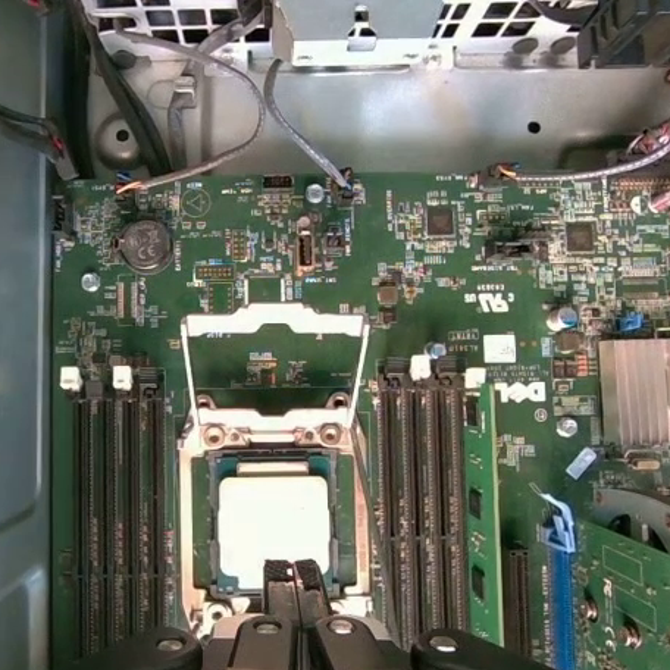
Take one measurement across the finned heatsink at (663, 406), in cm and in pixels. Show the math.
Actual size ≈ 4.1 cm
Edge pixels: (662, 339), (665, 444)
Size in pixels = √((665 − 662)² + (444 − 339)²) = 105 px
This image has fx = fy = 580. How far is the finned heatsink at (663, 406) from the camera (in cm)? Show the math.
Distance = focal length × actual size / size in pixels = 580 × 4.1 / 105 = 22.6 cm
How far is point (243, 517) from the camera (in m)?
0.23
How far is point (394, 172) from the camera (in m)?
0.24
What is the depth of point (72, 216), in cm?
24.4
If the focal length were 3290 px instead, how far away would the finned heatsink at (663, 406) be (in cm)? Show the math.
Distance = focal length × actual size / size in pixels = 3290 × 4.1 / 105 = 128.5 cm
